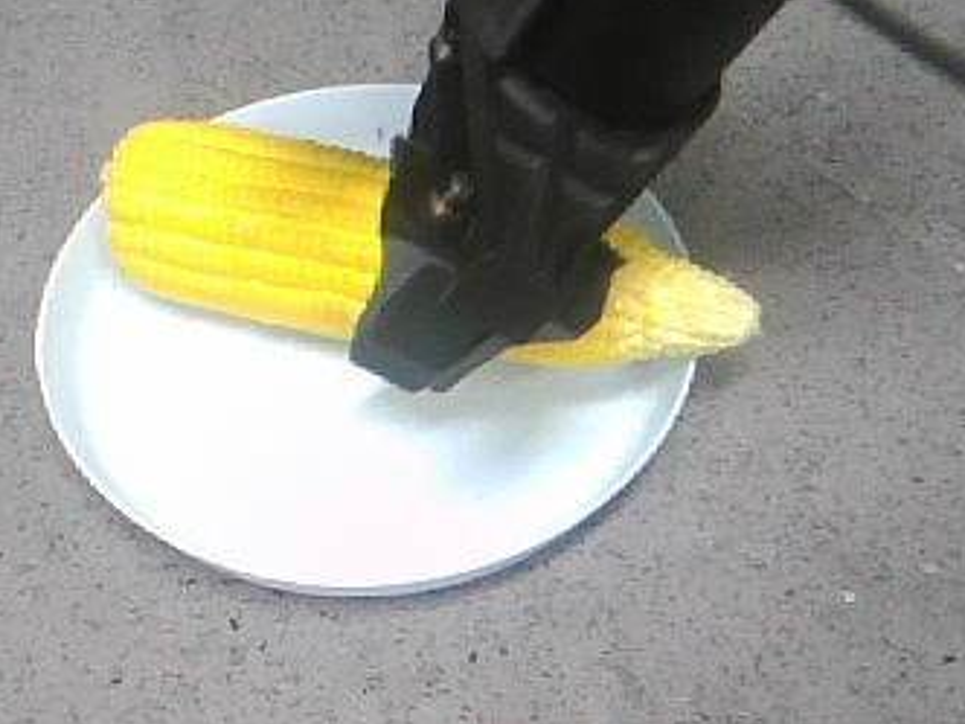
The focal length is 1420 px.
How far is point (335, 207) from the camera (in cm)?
37.4
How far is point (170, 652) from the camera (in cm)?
36.1
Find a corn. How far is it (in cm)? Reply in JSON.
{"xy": [242, 222], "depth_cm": 38.1}
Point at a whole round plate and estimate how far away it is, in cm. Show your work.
Position in the image: (263, 455)
Endpoints: (37, 354), (602, 505)
Apparent span = √((602 − 37)² + (505 − 354)²) = 585 px
Actual span ≈ 15.9 cm
Distance = focal length × actual span ÷ apparent span = 1420 × 15.9 ÷ 585 = 38.6 cm
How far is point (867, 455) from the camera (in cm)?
38.2
